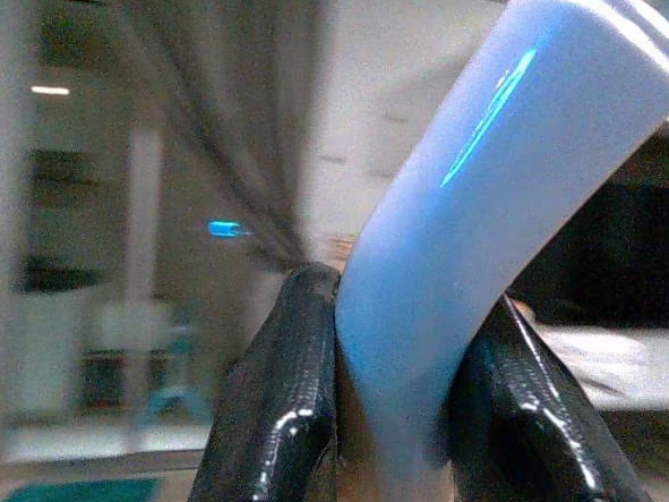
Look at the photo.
What is the distance between the camera and point column 465, row 408? Answer: It's roughly 0.06 m from the lens.
In this photo, does point column 430, row 229 lie less than 0.04 m from the point the shot was taken from? Answer: No
Estimate the camera's range to point column 598, row 136. Answer: Close to 0.06 m.
Depth reading at point column 454, row 282? Answer: 0.06 m.
How far back from the lens is point column 414, row 418? Answer: About 0.07 m.
